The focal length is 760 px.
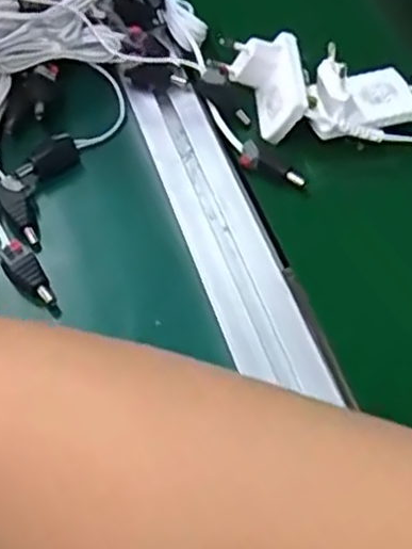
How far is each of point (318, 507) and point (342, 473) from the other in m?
0.012

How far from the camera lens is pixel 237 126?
1.467 feet

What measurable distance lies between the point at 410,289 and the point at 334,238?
62 mm

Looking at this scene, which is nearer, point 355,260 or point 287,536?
point 287,536

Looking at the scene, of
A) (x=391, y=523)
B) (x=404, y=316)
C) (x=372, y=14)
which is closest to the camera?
(x=391, y=523)

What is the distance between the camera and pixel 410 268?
46.1 centimetres

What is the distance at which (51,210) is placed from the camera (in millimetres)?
429

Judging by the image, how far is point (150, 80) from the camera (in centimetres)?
45.6

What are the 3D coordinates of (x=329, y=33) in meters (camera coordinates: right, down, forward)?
(0.128, -0.250, 0.771)

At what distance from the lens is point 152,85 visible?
0.458 meters

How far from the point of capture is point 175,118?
1.503ft

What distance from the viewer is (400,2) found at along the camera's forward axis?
0.770m

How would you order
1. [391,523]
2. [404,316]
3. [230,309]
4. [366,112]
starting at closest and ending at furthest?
[391,523]
[230,309]
[366,112]
[404,316]

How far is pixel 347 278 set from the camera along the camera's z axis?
45.5 centimetres

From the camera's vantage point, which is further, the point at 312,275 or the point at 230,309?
the point at 312,275

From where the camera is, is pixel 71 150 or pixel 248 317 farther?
pixel 71 150

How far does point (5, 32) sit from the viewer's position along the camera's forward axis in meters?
0.425

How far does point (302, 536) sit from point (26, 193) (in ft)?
0.848

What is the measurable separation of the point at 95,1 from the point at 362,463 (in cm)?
34.1

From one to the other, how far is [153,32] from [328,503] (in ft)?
1.155

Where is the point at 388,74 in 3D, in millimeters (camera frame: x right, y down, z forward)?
(107, -118, 442)

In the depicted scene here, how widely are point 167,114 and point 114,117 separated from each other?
0.117 ft

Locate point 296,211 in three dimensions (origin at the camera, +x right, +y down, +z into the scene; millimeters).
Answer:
(52, -36, 433)
